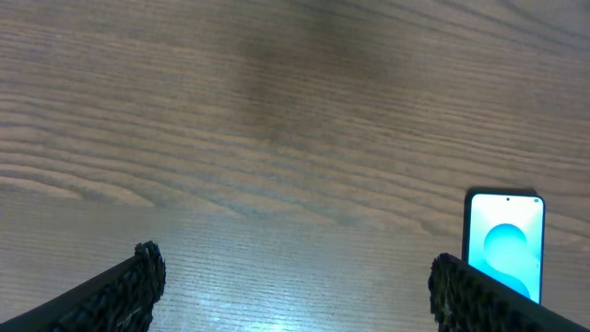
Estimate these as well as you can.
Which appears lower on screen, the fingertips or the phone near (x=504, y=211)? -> The fingertips
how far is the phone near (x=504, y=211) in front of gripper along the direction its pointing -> 0.159 metres
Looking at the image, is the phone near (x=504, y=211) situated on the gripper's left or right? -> Right
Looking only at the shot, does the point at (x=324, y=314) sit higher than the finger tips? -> No
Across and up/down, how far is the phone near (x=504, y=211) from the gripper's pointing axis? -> Right 0.193 metres, down 0.087 metres
